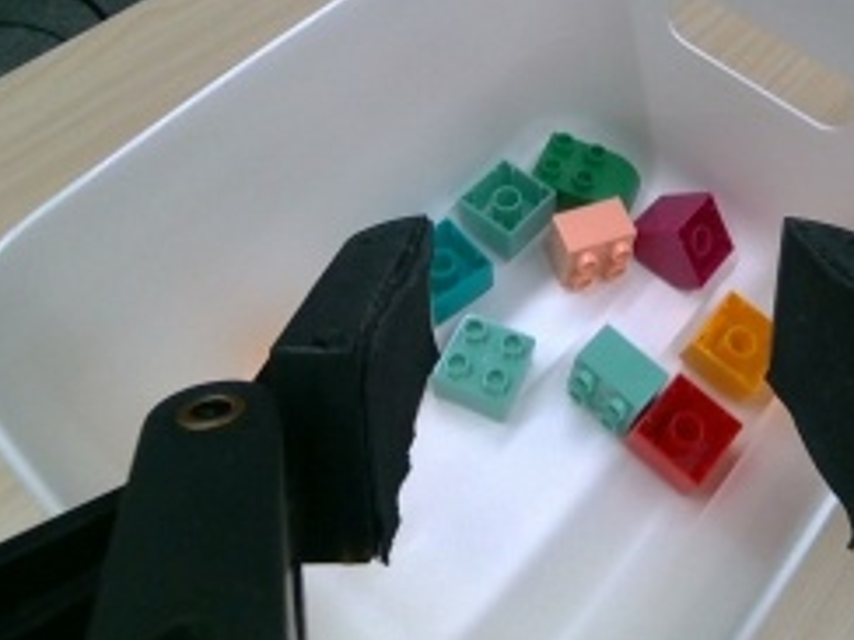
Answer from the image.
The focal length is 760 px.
- Should a planner that only sees the right half of the picture be able to grasp the magenta brick near 687,239?
= yes
- Would a small pan to the right move the magenta brick near 687,239 closer to the edge of the picture?
= no
- If someone meant to list the yellow-orange brick near 733,340 and the pink brick near 593,243 from right to left but mistakenly went left to right, which would they name first, the yellow-orange brick near 733,340 or the pink brick near 593,243?
= the pink brick
- Which word wrongly describes where the yellow-orange brick near 733,340 is relative to the pink brick near 593,243, right or left?
= left
- After turning the picture upside down, would the red brick near 687,435 end up nearer the bottom edge than the magenta brick near 687,239?
= no
